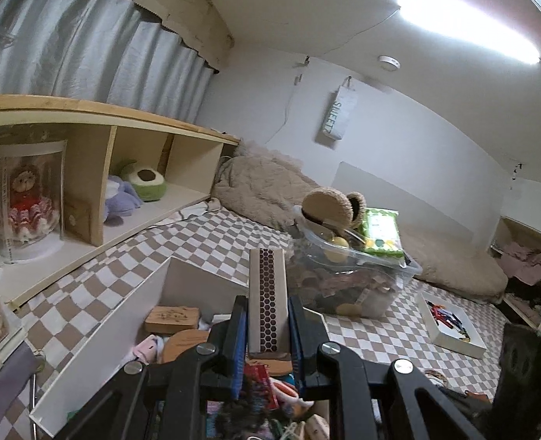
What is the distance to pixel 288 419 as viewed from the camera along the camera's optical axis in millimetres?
197

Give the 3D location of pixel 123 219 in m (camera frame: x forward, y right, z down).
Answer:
(0.557, -0.395, -0.010)

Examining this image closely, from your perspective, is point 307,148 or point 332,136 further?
point 307,148

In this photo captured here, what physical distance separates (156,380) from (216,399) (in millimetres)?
21

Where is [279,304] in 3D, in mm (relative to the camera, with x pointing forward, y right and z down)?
(108, 5, 40)

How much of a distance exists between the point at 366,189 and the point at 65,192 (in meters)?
1.39

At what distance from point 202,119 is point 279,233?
33.33 inches

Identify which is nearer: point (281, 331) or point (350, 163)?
point (281, 331)

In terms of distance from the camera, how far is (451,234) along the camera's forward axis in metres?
1.32

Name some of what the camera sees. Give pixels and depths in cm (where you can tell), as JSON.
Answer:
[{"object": "flat white box", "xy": [450, 322], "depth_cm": 69.4}, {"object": "clear plastic bin", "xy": [377, 287]}, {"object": "green wipes pack", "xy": [380, 232], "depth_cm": 56.6}, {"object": "white open container", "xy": [112, 326], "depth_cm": 18.6}, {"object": "narrow grey box", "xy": [266, 267], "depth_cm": 12.3}, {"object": "wooden shelf", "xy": [132, 131]}]

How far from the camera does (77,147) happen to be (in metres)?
0.34

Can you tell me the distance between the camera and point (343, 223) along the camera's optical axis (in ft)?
1.77

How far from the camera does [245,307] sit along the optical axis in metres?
0.11

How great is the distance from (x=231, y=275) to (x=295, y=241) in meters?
0.19

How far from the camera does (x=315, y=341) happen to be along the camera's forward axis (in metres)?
0.08

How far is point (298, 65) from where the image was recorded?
3.917 ft

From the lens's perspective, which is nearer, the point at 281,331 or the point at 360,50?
the point at 281,331

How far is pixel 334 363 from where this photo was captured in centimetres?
6.5
